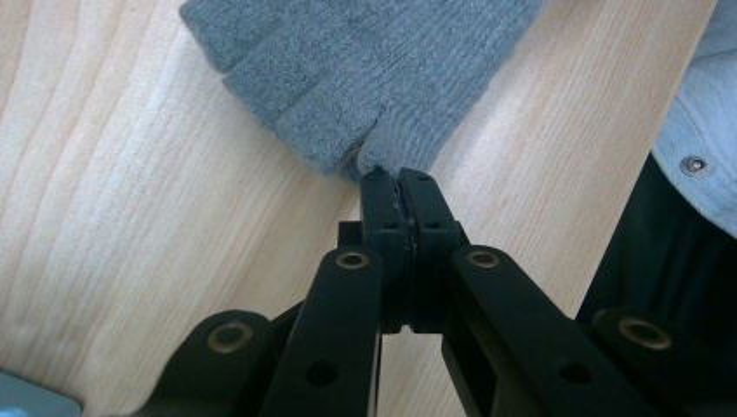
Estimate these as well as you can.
What is the depth value of the grey glove at pixel (365, 72)? Roughly is fine. Depth: 118 millimeters.
What's the camera depth reading for pixel (710, 315)? Roughly is fine. Approximately 183 millimeters.
Is the camera closer to pixel (673, 185) than to pixel (268, 92)? (yes/no) No.
